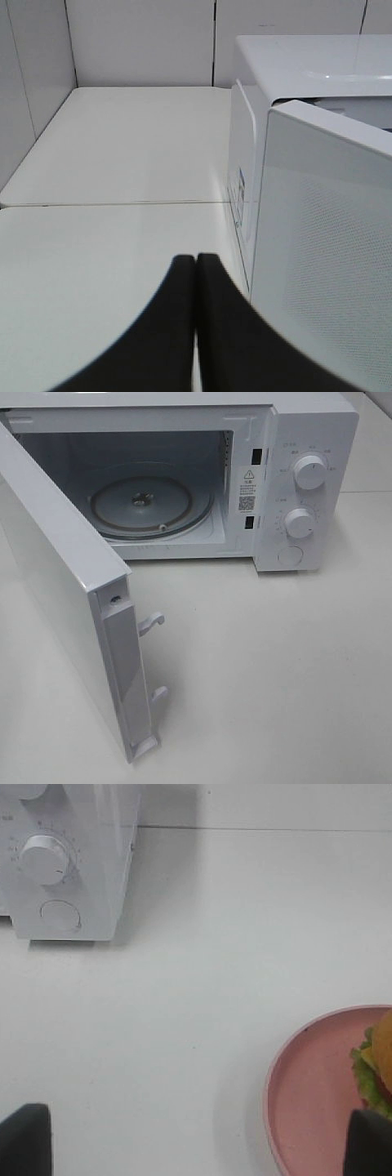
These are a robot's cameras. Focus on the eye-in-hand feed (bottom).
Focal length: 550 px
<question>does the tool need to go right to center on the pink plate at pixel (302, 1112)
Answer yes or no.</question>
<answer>Yes.</answer>
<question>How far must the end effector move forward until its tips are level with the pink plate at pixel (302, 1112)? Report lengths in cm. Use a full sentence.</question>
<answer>The approach depth from the fingertips to the pink plate at pixel (302, 1112) is about 23.3 centimetres.</answer>
